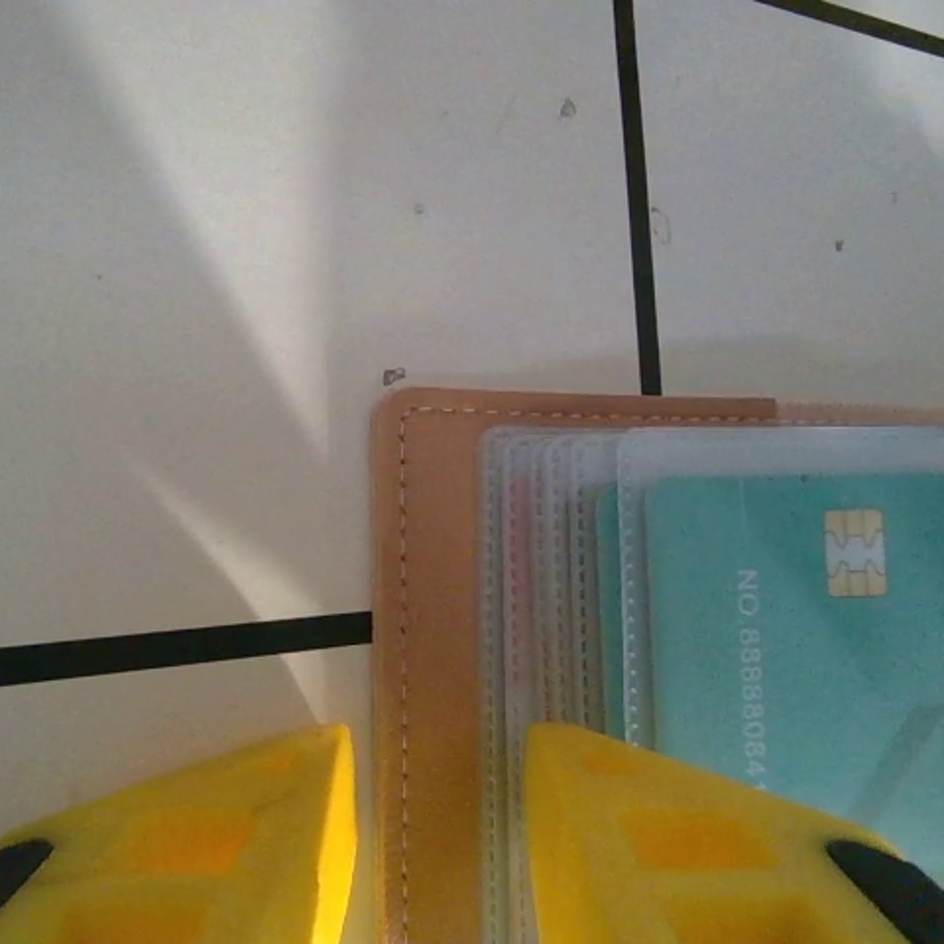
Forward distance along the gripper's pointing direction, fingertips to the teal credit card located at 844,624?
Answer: 0.5in.
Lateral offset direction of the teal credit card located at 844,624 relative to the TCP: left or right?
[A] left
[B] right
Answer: B
